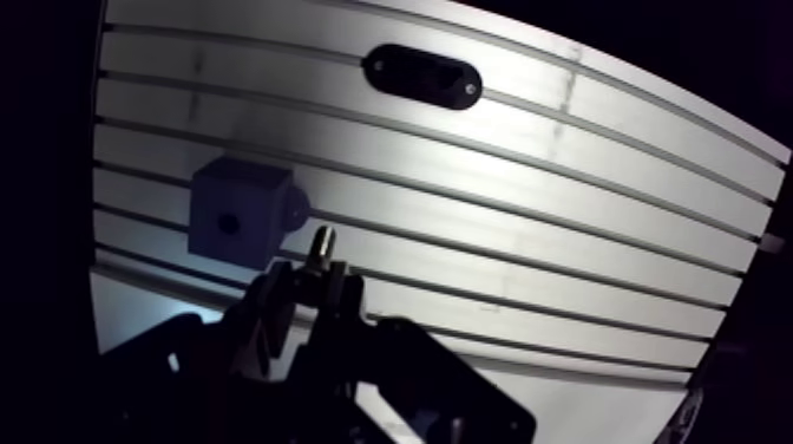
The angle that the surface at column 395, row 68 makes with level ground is 5°.
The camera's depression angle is 70°.
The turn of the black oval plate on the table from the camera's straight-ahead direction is 78°.
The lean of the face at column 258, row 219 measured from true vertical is 89°.
